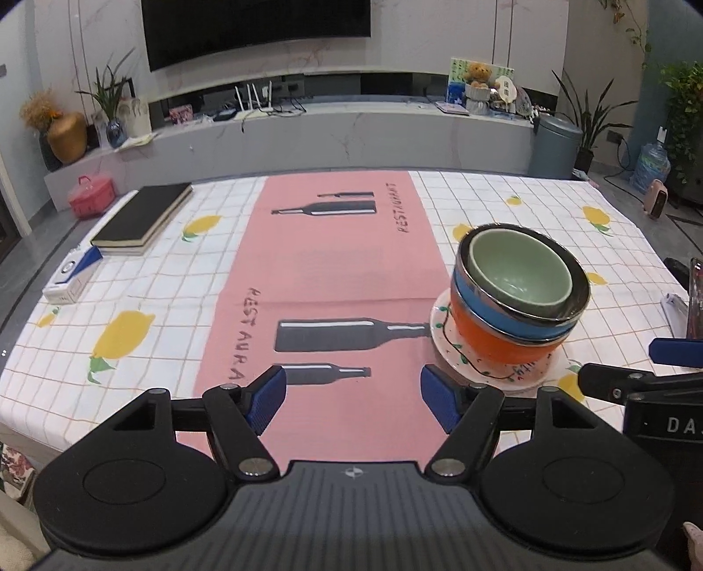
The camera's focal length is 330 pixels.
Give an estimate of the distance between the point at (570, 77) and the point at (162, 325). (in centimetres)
That's roughly 225.2 centimetres.
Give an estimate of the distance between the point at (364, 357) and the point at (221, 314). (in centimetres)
That's roughly 17.8 centimetres.
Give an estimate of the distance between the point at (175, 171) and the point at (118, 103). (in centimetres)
That's roughly 65.4 centimetres.
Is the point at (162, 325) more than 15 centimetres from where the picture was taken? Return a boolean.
true
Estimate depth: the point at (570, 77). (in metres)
I'd estimate 1.312 metres.
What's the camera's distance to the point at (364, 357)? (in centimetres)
Estimated at 32.6 centimetres.
